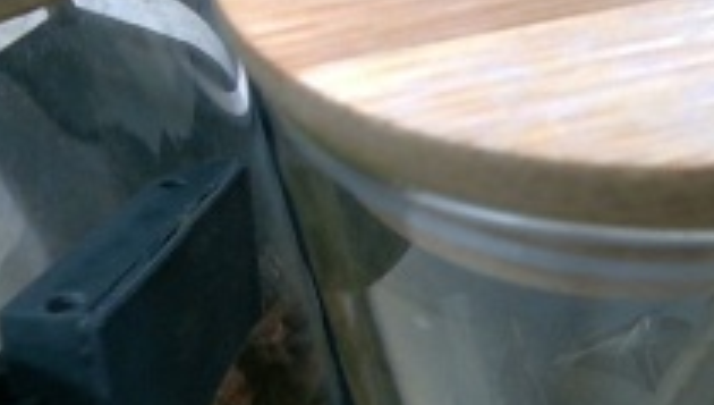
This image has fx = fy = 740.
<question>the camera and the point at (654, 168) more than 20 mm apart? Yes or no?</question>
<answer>yes</answer>
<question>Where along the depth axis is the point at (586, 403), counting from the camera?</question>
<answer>about 58 mm</answer>
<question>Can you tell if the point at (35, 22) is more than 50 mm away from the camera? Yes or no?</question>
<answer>yes</answer>
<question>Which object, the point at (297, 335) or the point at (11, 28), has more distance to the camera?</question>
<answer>the point at (297, 335)</answer>
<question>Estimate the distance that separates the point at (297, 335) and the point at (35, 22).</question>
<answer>about 94 mm</answer>
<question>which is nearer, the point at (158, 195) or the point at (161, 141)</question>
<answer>the point at (158, 195)</answer>
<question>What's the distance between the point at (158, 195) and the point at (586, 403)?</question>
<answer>about 53 mm</answer>
